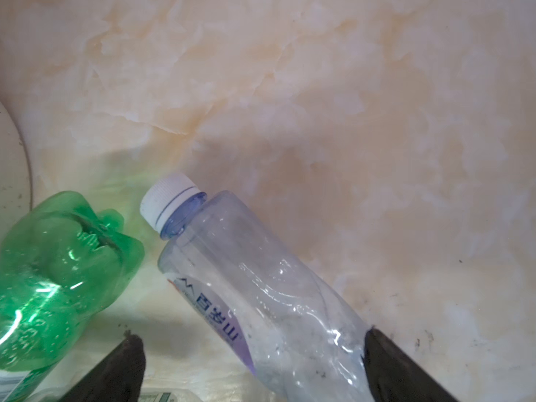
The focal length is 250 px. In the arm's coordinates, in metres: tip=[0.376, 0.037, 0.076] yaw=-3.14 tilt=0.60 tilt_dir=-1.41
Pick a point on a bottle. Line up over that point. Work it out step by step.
Bottle: at (9, 324)
Spot straight below the gripper: (253, 332)
Error right in the image ≈ -0.113 m
Error up in the image ≈ 0.000 m
Image right, in the arm's axes = (cos(yaw), sin(yaw)) = (cos(-3.14), sin(-3.14)) = (-1.000, -0.002)
Image up, in the arm's axes = (-sin(yaw), cos(yaw)) = (0.002, -1.000)
Move = error right × image right + error up × image up = -0.113 × (-1.000, -0.002) + 0.000 × (0.002, -1.000) = (0.113, 0.000) m
Goal = tip + move = (0.376, 0.037) + (0.113, 0.000) = (0.489, 0.037) m
Length of the move = √(0.113² + 0.000²) = 0.113 m
Lined up to begin with (within 0.02 m)? 0.113 ≥ 0.02, so no
